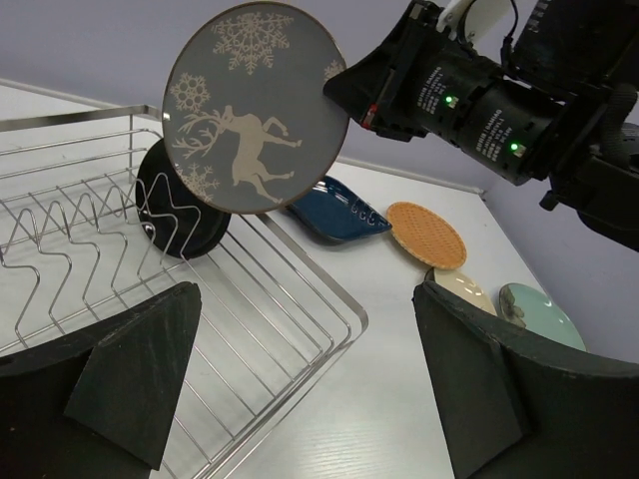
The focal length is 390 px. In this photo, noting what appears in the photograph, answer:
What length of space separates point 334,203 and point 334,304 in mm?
216

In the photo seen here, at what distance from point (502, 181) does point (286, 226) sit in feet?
2.338

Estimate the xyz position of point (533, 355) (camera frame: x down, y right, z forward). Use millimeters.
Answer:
(22, 42, 76)

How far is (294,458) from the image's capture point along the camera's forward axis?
39.8 cm

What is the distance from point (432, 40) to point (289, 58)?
0.158m

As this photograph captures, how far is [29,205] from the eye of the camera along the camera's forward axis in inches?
17.98

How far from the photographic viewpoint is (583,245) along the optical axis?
0.850 metres

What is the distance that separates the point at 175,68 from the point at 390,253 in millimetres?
451

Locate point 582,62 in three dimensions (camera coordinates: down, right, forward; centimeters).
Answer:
(-10.2, 14.5, 21.5)

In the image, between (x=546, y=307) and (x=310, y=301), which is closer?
(x=310, y=301)

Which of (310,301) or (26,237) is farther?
(310,301)

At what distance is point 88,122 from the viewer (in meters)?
0.597

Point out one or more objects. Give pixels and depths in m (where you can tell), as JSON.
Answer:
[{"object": "cream plate", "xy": [464, 292]}, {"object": "black plate", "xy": [180, 214], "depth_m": 0.462}, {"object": "deer plate", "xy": [254, 105], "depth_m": 0.399}]

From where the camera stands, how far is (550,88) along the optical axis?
228 millimetres

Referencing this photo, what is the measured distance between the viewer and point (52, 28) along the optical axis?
56.5 cm

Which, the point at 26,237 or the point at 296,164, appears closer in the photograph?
the point at 296,164

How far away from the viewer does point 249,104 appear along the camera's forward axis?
400 mm

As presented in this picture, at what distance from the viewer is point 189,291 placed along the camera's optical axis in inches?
5.41
